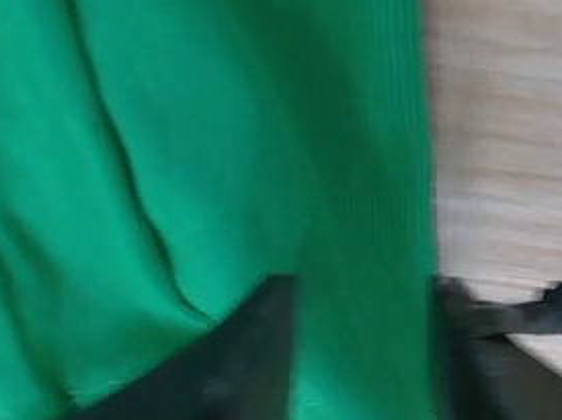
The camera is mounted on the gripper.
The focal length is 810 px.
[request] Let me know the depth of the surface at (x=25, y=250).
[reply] 18.0 cm
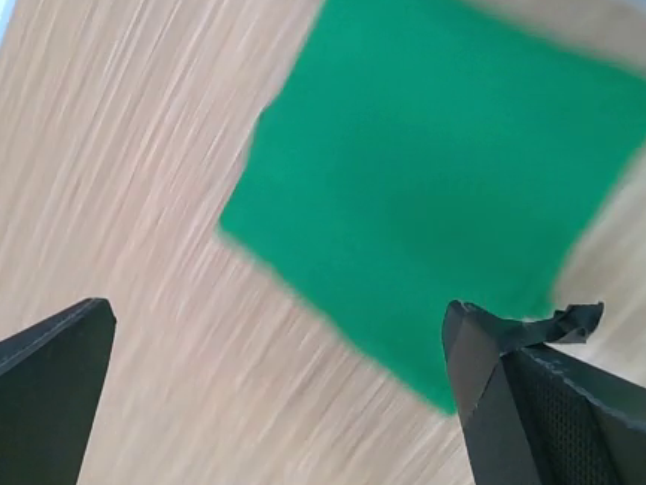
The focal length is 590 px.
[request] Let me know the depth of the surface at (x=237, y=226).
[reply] 37.7 cm
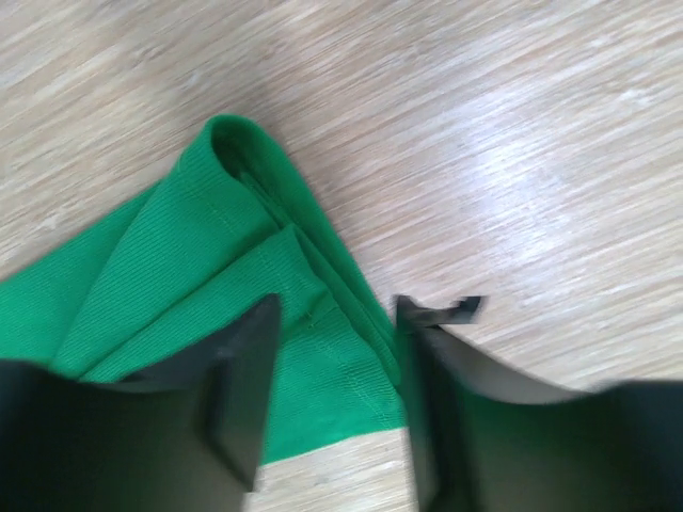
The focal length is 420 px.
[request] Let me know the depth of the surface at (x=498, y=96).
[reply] 16.7 cm
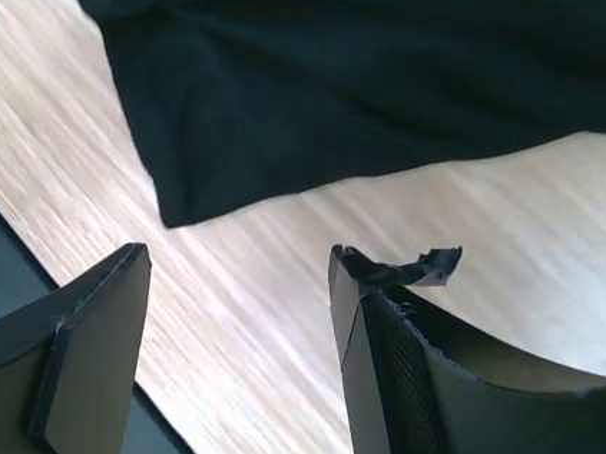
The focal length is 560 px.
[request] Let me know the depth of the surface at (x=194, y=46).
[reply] 21.3 cm
